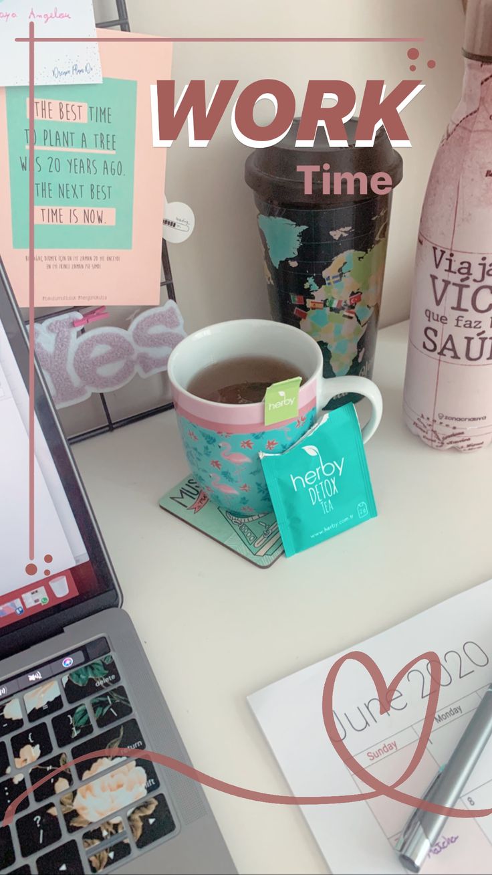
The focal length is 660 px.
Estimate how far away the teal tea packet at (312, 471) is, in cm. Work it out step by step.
Endpoints: (324, 414), (354, 527)
Physical size: about 8.3 cm
Size in pixels = sqrt((354 - 324)^2 + (527 - 414)^2) = 117 px
Distance from the camera = focal length * physical size / size in pixels = 660 * 8.3 / 117 = 46.8 cm
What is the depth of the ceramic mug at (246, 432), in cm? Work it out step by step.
Endpoints: (208, 496), (371, 381)
Physical size: about 14.1 cm
Size in pixels = sqrt((371 - 208)^2 + (496 - 381)^2) = 199 px
Distance from the camera = focal length * physical size / size in pixels = 660 * 14.1 / 199 = 46.8 cm
